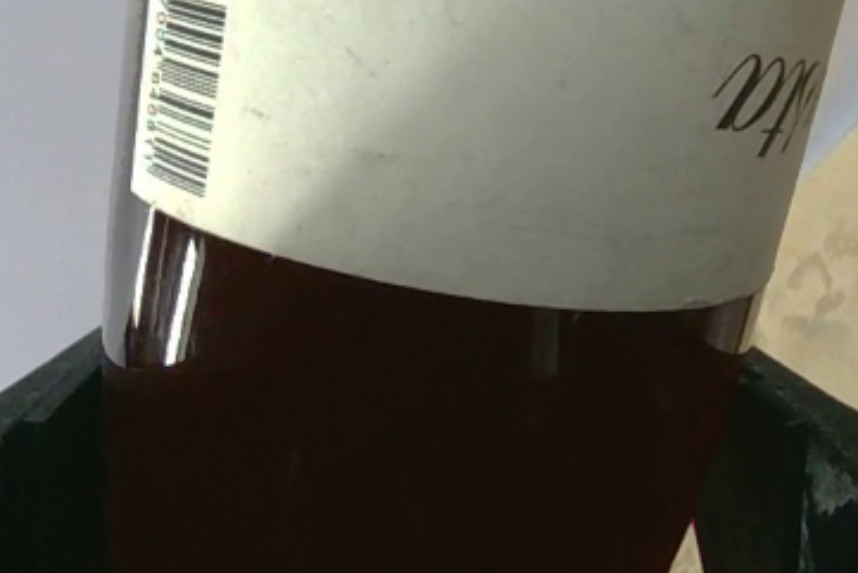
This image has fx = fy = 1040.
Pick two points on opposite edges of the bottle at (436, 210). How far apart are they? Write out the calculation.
Physical size ≈ 6.5 cm
Edges: (116, 179), (776, 244)
Size in the image = √((776 - 116)² + (244 - 179)²) = 663 px
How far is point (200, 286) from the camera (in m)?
0.096
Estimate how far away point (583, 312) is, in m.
0.092
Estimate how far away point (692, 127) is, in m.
0.089
